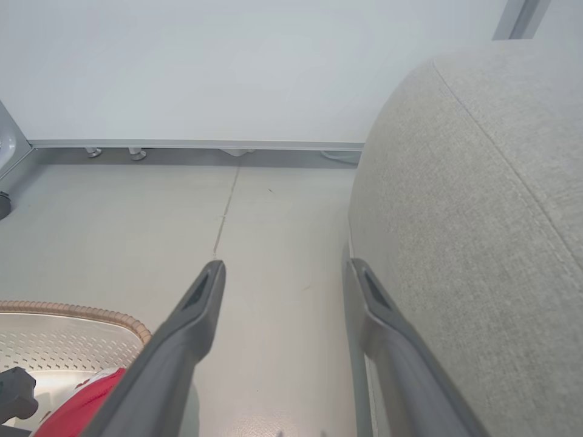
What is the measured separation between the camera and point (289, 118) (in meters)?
0.60

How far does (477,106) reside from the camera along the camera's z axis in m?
0.19

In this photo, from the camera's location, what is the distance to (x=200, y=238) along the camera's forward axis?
1.725 feet

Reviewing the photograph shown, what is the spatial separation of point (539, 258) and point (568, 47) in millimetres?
204

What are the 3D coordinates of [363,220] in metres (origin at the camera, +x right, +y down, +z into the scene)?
(0.074, 0.003, 0.314)

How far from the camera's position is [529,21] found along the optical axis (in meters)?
0.47

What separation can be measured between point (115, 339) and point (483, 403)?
30.2 cm

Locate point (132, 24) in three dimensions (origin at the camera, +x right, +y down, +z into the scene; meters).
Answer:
(-0.256, -0.313, 0.460)

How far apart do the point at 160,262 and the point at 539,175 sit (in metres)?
0.49

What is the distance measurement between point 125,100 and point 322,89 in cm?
37.8

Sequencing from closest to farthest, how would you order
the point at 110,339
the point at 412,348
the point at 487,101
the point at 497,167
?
the point at 412,348, the point at 497,167, the point at 487,101, the point at 110,339

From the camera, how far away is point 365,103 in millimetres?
578

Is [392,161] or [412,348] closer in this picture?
[412,348]

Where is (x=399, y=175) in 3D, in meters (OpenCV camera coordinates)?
(0.083, -0.033, 0.234)

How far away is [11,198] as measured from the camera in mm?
592

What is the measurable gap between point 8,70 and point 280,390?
0.71 m

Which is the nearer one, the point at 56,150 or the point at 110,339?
the point at 110,339

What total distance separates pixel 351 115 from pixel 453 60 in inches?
14.06

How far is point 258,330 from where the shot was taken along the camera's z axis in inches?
16.39

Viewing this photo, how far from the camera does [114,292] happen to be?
17.77 inches

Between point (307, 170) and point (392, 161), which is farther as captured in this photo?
point (307, 170)

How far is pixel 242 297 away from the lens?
1.477 feet

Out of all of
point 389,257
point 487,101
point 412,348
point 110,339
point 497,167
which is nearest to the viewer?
point 412,348
